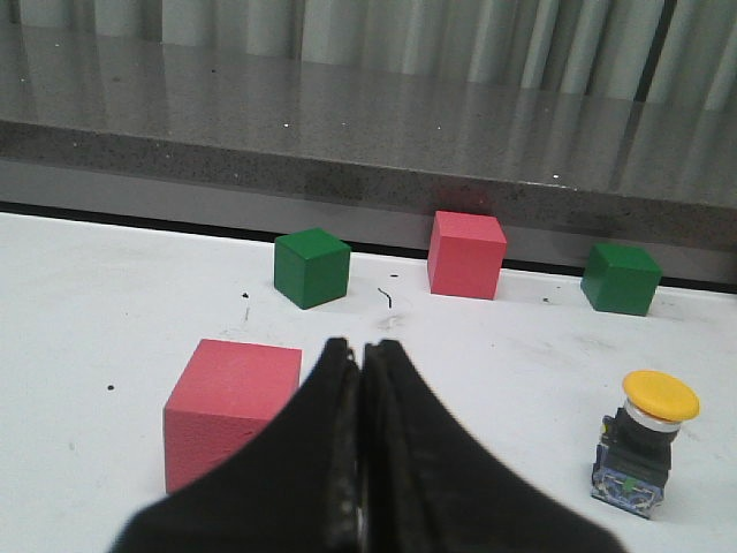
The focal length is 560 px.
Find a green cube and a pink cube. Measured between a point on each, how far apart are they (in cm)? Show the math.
Green cube: at (311, 258), depth ≈ 45.5 cm
Pink cube: at (466, 242), depth ≈ 49.6 cm
Difference across the image ≈ 13.3 cm
Depth difference = 49.6 − 45.5 = 4.1 cm
Straight-line distance = √(difference across the image² + depth difference²) = √(13.3² + 4.1²) = 13.9 cm
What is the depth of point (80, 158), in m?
0.555
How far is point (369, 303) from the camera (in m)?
0.494
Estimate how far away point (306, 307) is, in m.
0.473
